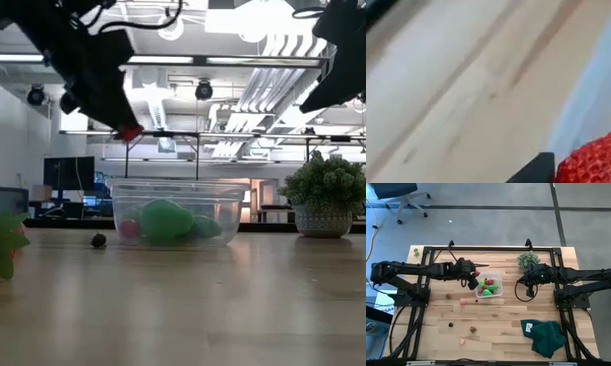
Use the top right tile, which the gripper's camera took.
Give me the range from the camera to the spot at pixel (367, 124). Answer in a sentence.

I'd estimate 319 mm.

Which has the larger depth value, the spot at pixel (523, 6) or the spot at pixel (502, 149)? Answer in a sentence.

The spot at pixel (523, 6) is further.

Which object lies further away from the lens, the spot at pixel (551, 167) or the spot at pixel (396, 159)? Tell me briefly.

Probably the spot at pixel (396, 159).

For this image, is the spot at pixel (491, 46) less than 200 mm away from the camera? Return a boolean.

False

